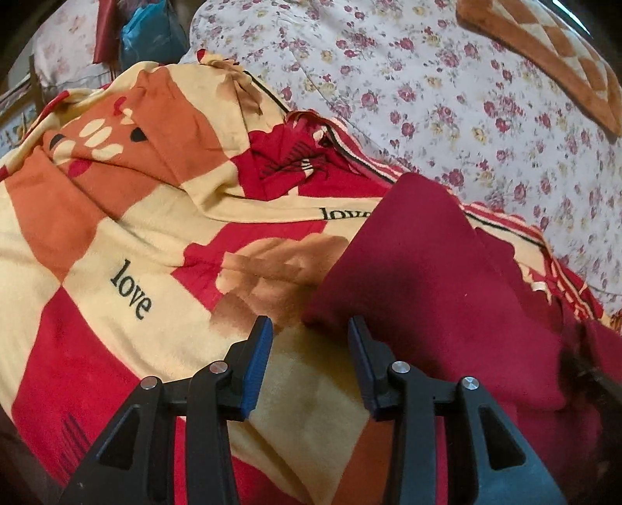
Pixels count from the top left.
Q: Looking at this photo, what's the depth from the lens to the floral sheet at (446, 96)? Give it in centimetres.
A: 24.5 centimetres
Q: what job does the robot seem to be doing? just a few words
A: handling or folding fabric on a bed
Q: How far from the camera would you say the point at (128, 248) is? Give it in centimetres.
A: 15.6 centimetres
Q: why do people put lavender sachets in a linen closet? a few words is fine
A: for a fresh scent and to deter moths
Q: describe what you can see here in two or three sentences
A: a dark two-fingered gripper points at a rumpled blanket in cream, orange and red with the word love printed on it. a plain maroon cloth is bunched up on the right side. behind them is a white fabric with small pink and red flowers, with a brown and tan quilted item at the top right and a blue bag at the top left.
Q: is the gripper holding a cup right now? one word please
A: no
